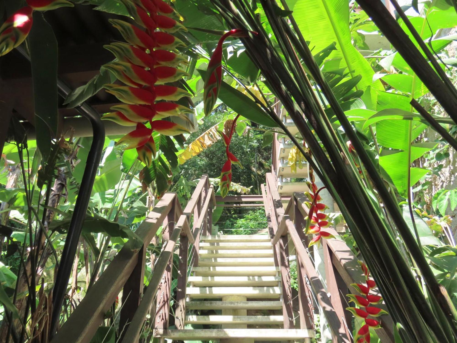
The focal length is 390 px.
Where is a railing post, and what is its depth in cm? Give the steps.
Pixel: (166, 274)
Opposite edges: (160, 328), (175, 196)
Span in the image = sqrt((175 - 160)**2 + (328 - 196)**2) = 133 px
Actual span ~ 112.7 cm
Distance from the camera = focal length * actual span / span in the image = 390 * 112.7 / 133 = 330.5 cm
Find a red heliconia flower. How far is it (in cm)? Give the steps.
Pixel: (216, 71)
Opposite edges: (204, 114), (232, 29)
Span in the image = sqrt((232 - 204)**2 + (114 - 29)**2) = 89 px
Actual span ~ 23.4 cm
Distance from the camera = focal length * actual span / span in the image = 390 * 23.4 / 89 = 102.5 cm
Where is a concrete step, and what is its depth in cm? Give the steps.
Pixel: (234, 319)
Opposite edges: (186, 319), (282, 319)
Span in the image = 282 - 186 = 96 px
Actual span ~ 95.5 cm
Distance from the camera = focal length * actual span / span in the image = 390 * 95.5 / 96 = 388.0 cm
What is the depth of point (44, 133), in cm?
111.4
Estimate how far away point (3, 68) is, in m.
1.832
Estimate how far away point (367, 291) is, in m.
1.689
